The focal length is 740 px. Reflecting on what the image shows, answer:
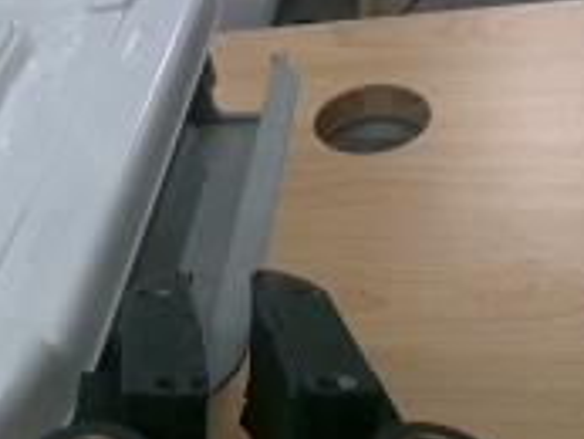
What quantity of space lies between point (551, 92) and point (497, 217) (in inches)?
3.08

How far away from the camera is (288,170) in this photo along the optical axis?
32.2cm

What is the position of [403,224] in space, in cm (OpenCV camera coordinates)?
(4.0, 0.3, 28.9)

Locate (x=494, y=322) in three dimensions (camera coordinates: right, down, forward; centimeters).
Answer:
(6.4, 3.4, 25.0)

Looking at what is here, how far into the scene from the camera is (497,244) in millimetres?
275

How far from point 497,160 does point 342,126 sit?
7.5cm

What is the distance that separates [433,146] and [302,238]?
2.75 inches

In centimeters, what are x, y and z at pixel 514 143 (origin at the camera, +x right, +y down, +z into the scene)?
(8.5, -2.9, 31.4)

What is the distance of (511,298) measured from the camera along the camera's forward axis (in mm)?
256

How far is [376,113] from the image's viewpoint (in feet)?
1.164

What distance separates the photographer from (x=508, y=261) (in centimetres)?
26.8

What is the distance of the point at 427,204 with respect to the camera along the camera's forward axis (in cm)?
29.5

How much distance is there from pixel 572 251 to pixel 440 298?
0.047m

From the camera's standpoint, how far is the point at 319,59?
1.250 ft

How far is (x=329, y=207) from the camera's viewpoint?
0.301 meters

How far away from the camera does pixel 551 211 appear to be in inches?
11.14

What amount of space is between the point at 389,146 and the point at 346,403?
265mm
